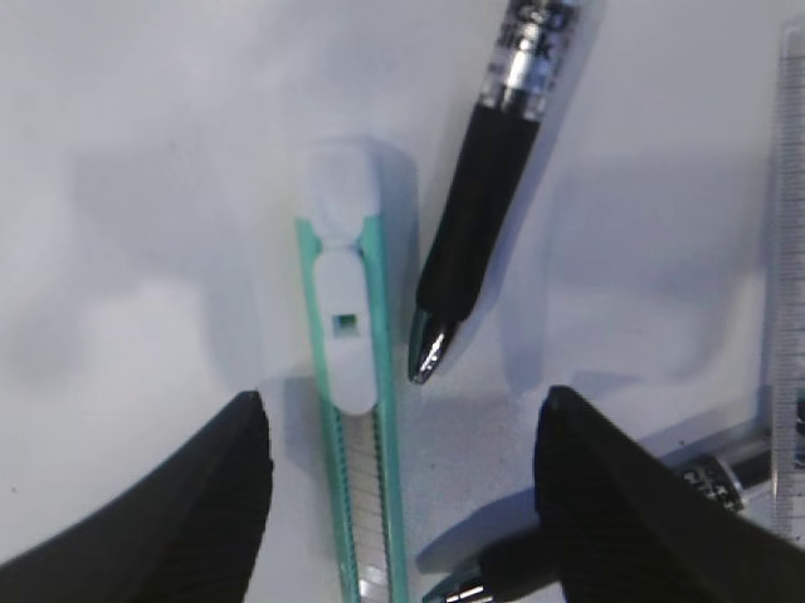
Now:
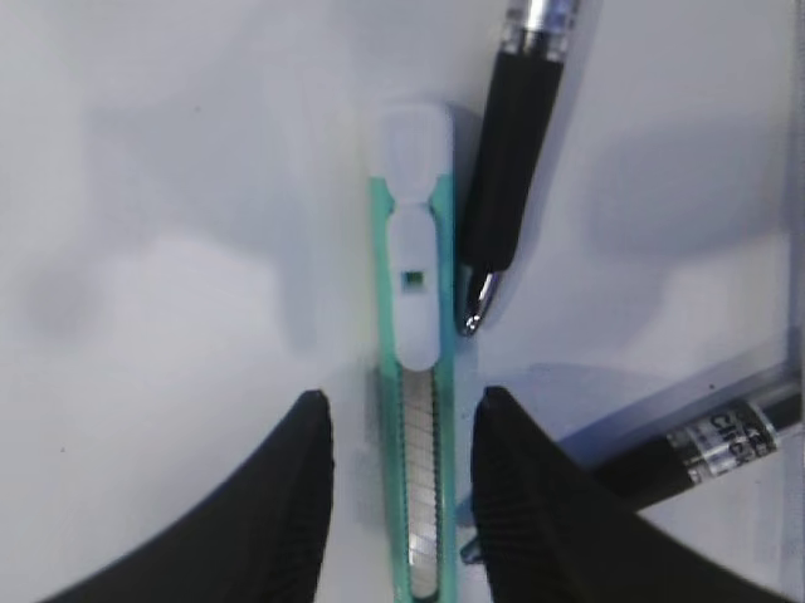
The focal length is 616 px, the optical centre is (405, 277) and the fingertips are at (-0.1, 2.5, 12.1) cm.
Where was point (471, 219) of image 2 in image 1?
[433, 266]
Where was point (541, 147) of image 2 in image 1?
[512, 200]
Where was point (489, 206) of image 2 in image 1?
[453, 255]
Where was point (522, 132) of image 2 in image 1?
[494, 185]
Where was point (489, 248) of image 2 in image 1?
[450, 295]
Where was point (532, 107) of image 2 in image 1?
[507, 162]
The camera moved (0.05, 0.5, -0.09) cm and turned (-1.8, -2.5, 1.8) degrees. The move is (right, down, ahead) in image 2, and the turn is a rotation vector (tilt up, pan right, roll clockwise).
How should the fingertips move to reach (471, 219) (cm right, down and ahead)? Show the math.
Same point in image 1: (433, 266)
Lens distortion: small
Corrected for the turn = (433, 266) rotated by (1.8, 2.5, -1.8) degrees = (459, 245)
Shift in y = 245 − 219 = 26 px
Pixels from centre = 245 − 277 = -32 px
Depth = (focal length × move down − pixels from centre × move ahead) / shift = (616 × 0.5 − (-32) × (-0.09)) / 26 = (308 − 2.88) / 26 = 305.12 / 26 = 11.7 cm
Right of the camera = (x − centre x) × depth / focal length = (471 − 405) × 11.7 / 616 = 1.3 cm
Down from the camera = (y − centre y) × depth / focal length = (219 − 277) × 11.7 / 616 = -1.1 cm
From the fingertips = (right, down, depth) − fingertips = (1.3, -1.1, 11.7) − (-0.1, 2.5, 12.1) = (1.4, -3.6, -0.4) cm
Between the fingers? no
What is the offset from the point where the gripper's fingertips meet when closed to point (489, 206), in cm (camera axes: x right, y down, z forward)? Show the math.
Same point in image 1: (453, 255)
Lens distortion: small
Corrected for the turn = (453, 255) rotated by (1.8, 2.5, -1.8) degrees = (479, 234)
Shift in y = 234 − 206 = 28 px
Pixels from centre = 234 − 277 = -43 px
Depth = (focal length × move down − pixels from centre × move ahead) / shift = (616 × 0.5 − (-43) × (-0.09)) / 28 = (308 − 3.87) / 28 = 304.13 / 28 = 10.9 cm
Right of the camera = (x − centre x) × depth / focal length = (489 − 405) × 10.9 / 616 = 1.5 cm
Down from the camera = (y − centre y) × depth / focal length = (206 − 277) × 10.9 / 616 = -1.3 cm
From the fingertips = (right, down, depth) − fingertips = (1.5, -1.3, 10.9) − (-0.1, 2.5, 12.1) = (1.6, -3.8, -1.2) cm
Between the fingers? no
